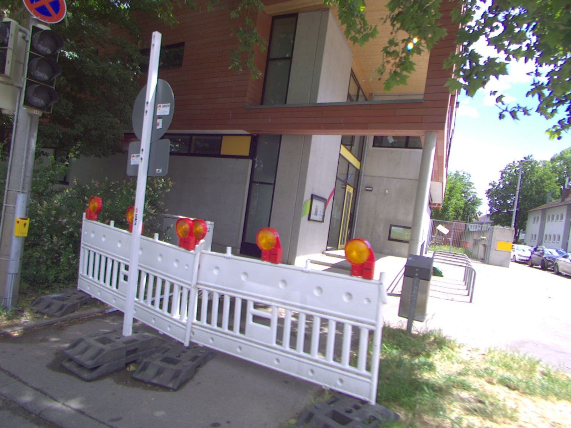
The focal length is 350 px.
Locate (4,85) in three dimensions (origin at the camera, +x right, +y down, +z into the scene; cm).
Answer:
(-310, -137, 381)

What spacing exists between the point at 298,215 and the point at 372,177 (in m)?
6.97

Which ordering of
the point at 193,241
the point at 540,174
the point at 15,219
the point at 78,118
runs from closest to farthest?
the point at 193,241 → the point at 15,219 → the point at 78,118 → the point at 540,174

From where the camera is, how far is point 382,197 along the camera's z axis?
15.7 meters

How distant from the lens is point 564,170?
6687 cm

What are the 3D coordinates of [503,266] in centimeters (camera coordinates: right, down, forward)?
(1198, 277, 1976)

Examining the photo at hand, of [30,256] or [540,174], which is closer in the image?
[30,256]

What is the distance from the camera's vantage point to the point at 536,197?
6122cm

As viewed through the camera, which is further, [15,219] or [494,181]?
[494,181]

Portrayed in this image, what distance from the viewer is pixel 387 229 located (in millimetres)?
15493

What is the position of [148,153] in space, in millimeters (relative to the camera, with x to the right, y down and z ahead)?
(-1303, -552, 3314)

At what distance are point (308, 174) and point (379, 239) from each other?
268 inches

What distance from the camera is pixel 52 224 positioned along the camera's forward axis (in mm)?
4684

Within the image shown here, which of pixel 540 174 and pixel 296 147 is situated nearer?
pixel 296 147

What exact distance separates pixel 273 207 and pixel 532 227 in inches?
2527

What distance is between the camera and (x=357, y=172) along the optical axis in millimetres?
16128

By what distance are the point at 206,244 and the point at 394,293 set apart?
5.85 m

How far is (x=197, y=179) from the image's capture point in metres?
11.7

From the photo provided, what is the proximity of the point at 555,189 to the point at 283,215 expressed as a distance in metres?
69.9

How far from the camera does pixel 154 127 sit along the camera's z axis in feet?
10.8

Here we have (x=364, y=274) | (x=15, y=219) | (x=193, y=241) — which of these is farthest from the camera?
(x=15, y=219)

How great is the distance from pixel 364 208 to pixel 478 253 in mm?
13002

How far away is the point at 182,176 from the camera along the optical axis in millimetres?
12027
